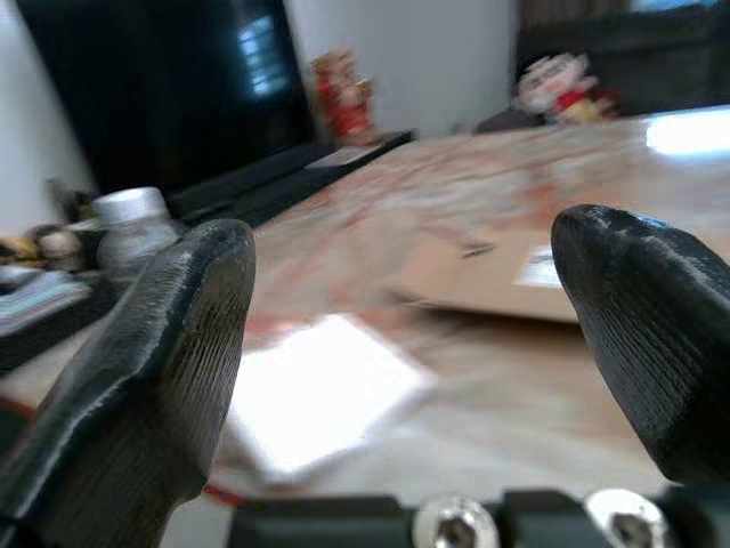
At what distance from the camera does the surface at (392, 252) appear, in meters?
Answer:
0.470 m
At what distance from the camera does the packet @ (321, 388) appear, in meters?
Answer:
0.265 m
At what distance from the camera does the surface at (187, 308) appear, in meters?
Answer:
0.063 m
At what distance from the camera does the surface at (617, 333) appear, in meters?
Answer:
0.077 m
At what distance from the camera does the surface at (569, 255) appear, in meters?
Answer:
0.094 m
At what distance from the camera does the surface at (410, 265) appear, in meters?
Answer:
0.401 m
If you measured from the camera, would the surface at (184, 498) or the surface at (477, 330) be closer?
Answer:
The surface at (184, 498)
